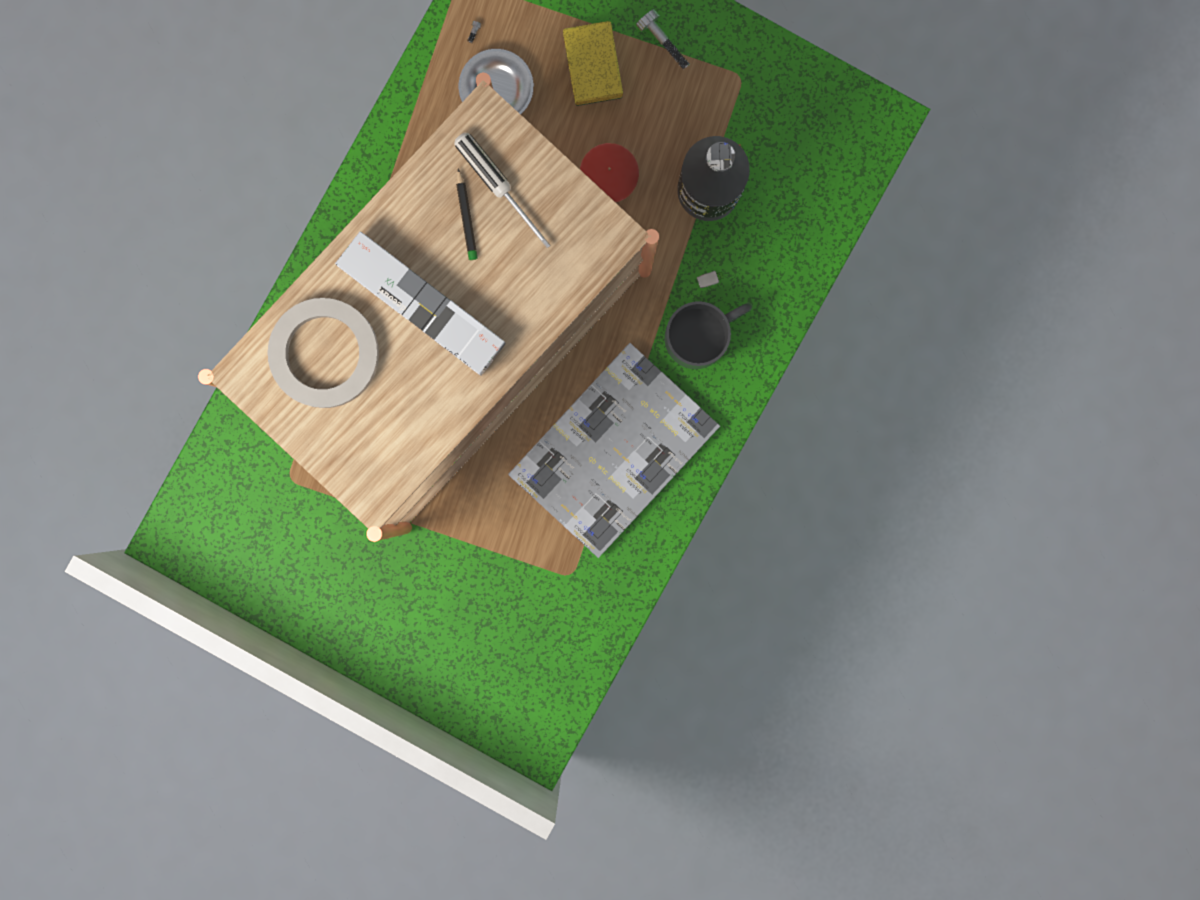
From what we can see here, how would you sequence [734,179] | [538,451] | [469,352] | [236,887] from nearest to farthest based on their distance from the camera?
[469,352] < [734,179] < [538,451] < [236,887]

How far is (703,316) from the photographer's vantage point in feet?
9.706

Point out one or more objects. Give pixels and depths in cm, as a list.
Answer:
- bottle [712,178]: 273.0 cm
- pencil [466,217]: 254.7 cm

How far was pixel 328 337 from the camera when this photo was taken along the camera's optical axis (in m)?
2.554

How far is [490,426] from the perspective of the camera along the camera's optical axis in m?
2.946

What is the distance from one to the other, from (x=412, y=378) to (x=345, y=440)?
0.310 ft

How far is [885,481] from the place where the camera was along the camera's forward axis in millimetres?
3631

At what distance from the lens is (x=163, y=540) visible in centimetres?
295.8

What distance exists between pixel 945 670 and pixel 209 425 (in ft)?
4.051

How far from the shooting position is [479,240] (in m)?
2.556

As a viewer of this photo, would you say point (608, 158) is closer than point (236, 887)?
Yes

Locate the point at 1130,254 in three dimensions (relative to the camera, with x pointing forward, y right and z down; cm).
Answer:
(363.6, 78.3, -28.8)

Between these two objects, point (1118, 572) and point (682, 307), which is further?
point (1118, 572)

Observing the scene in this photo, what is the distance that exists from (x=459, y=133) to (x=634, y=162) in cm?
40.5

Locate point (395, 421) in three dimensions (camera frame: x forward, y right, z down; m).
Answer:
(2.553, -0.212, -0.030)

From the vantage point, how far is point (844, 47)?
364.1 cm

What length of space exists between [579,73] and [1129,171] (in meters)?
1.070

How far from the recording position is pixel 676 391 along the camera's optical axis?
293.5 cm
